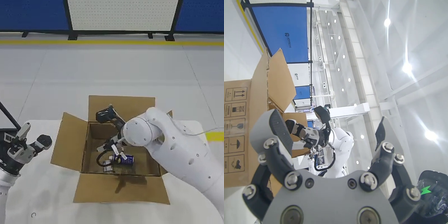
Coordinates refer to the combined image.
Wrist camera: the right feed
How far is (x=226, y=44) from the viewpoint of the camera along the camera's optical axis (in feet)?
3.592

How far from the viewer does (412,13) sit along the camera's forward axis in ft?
9.866

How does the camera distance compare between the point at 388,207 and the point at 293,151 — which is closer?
the point at 388,207

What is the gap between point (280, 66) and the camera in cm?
30.1

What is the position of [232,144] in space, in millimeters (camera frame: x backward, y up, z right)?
(-186, -67, -212)

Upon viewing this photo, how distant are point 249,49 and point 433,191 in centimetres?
277.0

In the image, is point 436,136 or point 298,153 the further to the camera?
point 436,136

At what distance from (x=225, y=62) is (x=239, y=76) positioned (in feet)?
0.949

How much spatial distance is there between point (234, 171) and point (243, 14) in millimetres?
2553

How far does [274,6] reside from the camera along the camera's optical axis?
5.083ft

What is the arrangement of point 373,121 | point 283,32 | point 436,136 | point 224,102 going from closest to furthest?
point 224,102
point 283,32
point 436,136
point 373,121

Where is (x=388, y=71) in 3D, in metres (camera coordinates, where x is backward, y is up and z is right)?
(-4.197, 1.658, 2.145)

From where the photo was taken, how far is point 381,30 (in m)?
4.127

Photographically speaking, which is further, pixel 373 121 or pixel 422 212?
pixel 373 121

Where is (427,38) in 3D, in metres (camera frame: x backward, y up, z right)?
(-2.847, 2.202, 2.738)

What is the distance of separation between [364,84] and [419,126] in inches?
107.64

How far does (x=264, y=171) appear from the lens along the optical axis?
0.072 metres

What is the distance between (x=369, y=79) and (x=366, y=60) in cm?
102.3

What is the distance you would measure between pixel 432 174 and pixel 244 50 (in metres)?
2.585

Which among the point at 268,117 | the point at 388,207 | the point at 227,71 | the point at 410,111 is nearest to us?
the point at 388,207

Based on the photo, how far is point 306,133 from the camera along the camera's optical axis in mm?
333

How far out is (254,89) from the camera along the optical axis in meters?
0.208

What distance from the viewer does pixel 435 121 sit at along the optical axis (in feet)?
9.509
